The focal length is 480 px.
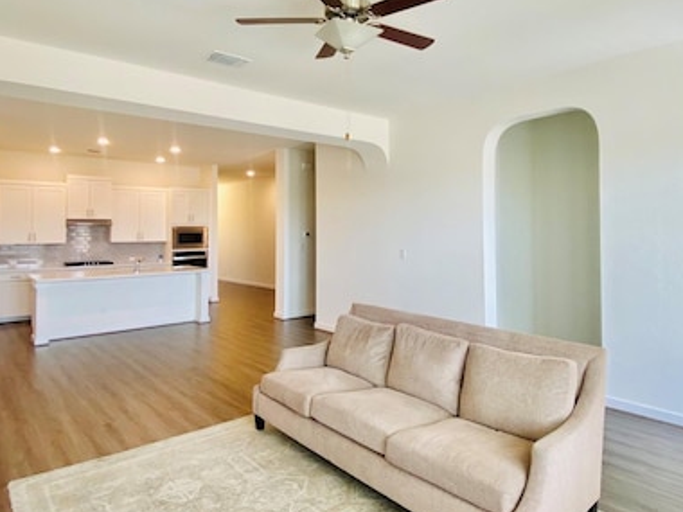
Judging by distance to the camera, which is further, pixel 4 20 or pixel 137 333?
pixel 137 333

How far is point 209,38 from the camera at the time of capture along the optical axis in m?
3.46

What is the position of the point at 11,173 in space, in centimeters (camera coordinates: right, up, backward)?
(-528, 137, -783)

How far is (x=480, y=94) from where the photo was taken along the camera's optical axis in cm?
476

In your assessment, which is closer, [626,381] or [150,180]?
[626,381]

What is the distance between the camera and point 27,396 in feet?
14.3

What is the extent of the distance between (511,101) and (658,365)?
103 inches

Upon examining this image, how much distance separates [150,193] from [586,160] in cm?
746

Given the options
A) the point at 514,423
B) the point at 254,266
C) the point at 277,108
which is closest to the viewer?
the point at 514,423

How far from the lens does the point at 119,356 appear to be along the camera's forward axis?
18.4 ft

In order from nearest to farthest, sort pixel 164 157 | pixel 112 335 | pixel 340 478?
pixel 340 478, pixel 112 335, pixel 164 157

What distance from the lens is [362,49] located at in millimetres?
3659

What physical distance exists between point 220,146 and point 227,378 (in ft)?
13.2

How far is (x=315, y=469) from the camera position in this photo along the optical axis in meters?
3.05

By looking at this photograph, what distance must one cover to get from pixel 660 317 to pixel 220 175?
9736 mm

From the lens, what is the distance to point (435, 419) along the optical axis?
2.70 meters

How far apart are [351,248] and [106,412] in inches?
139

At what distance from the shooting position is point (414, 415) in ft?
8.94

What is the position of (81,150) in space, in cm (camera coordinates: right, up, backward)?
(-423, 177, -789)

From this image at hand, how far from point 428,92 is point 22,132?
5391 mm

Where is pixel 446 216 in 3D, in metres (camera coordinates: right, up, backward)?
(1.17, 0.46, -5.26)

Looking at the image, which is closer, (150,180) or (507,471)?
(507,471)

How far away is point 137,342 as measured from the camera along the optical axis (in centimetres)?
629
